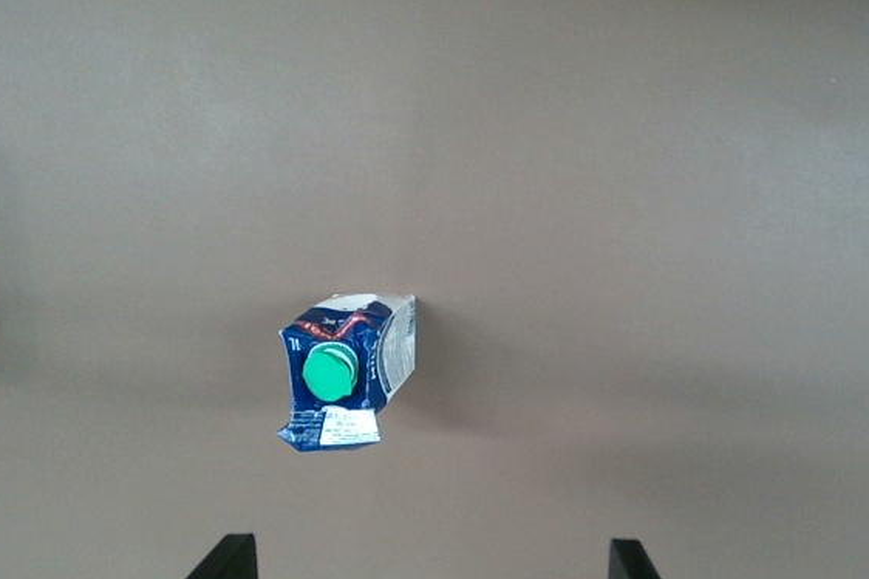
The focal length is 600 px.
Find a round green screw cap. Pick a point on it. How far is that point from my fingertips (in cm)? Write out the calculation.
Where the fingertips would meet: at (439, 553), depth ≈ 16.4 cm
Round green screw cap: at (331, 373), depth ≈ 35.2 cm
Forward = object depth - fingertip depth = 35.2 - 16.4 = 18.8 cm
Right of the fingertips ≈ -7.5 cm
Down from the fingertips ≈ -3.7 cm
Straight-line distance = √(forward² + right² + down²) = √(18.8² + (-7.5)² + (-3.7)²) = 20.6 cm
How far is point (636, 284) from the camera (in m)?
0.546
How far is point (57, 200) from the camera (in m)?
0.526
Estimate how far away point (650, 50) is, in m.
0.506
